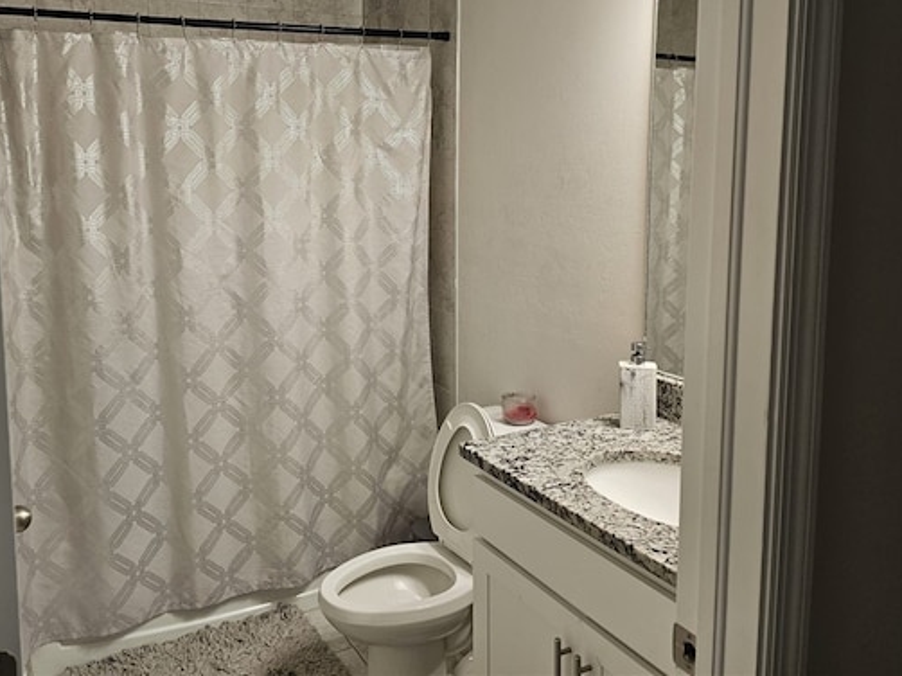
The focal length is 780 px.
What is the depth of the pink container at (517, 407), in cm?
229.8
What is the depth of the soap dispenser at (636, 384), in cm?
185.8
